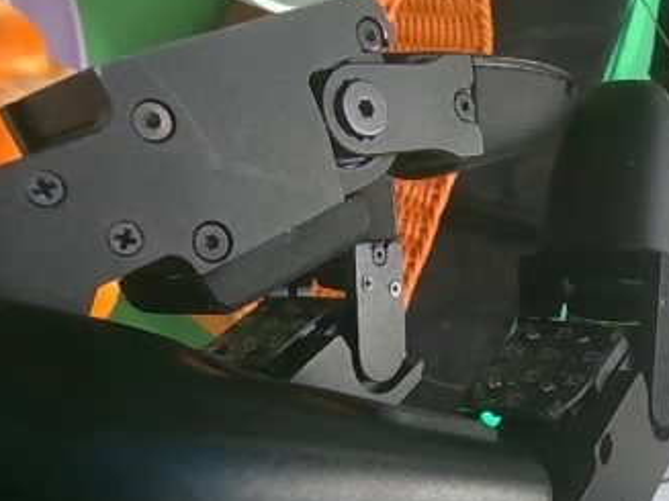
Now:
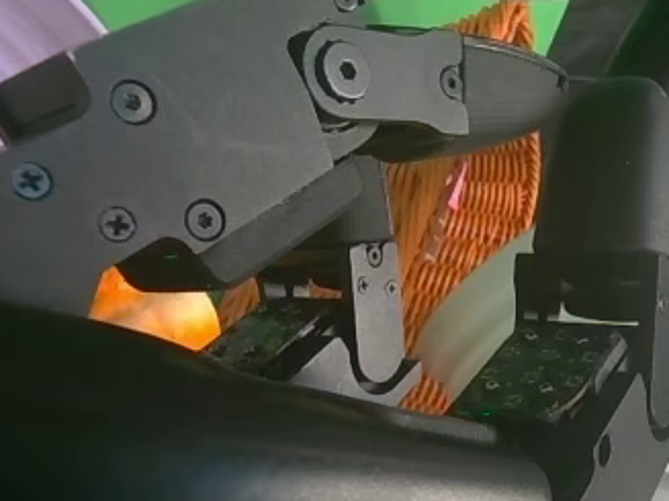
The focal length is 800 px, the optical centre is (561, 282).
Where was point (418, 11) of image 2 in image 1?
out of view
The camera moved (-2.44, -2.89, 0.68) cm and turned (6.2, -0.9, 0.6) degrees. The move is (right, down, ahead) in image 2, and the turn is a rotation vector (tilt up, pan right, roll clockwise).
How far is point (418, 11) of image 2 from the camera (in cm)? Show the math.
Match in image 1: out of view, so can't triangulate
Estimated depth ~ 50.8 cm
